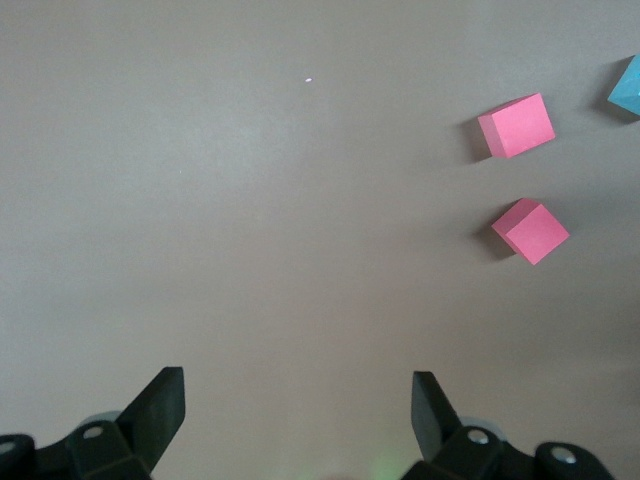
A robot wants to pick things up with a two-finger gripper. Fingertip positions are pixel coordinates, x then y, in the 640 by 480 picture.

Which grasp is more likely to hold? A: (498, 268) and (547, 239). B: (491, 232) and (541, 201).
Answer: B

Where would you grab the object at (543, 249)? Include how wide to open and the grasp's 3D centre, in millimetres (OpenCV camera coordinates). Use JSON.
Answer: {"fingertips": [[503, 250], [552, 210]], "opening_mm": 83, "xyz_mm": [284, -19, 535]}

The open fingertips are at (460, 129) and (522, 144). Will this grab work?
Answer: No

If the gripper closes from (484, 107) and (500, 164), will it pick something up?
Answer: Yes

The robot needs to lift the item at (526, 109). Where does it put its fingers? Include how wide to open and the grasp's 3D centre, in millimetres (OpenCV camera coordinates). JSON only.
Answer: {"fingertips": [[504, 162], [521, 91]], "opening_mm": 90, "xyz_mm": [248, -153, 504]}

